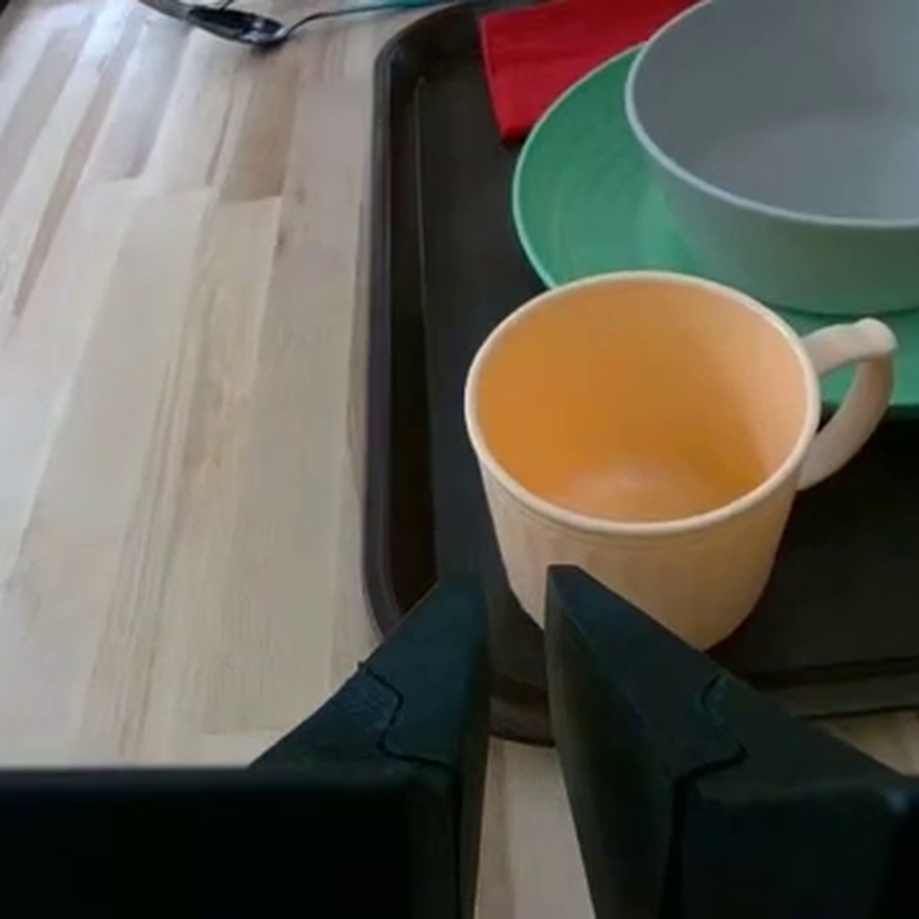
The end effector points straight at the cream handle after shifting 10 cm right and 1 cm up.
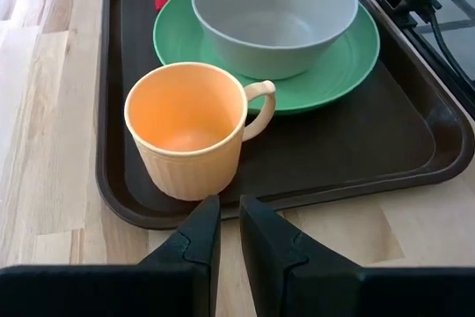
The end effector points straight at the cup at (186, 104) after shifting 3 cm left and 2 cm up.
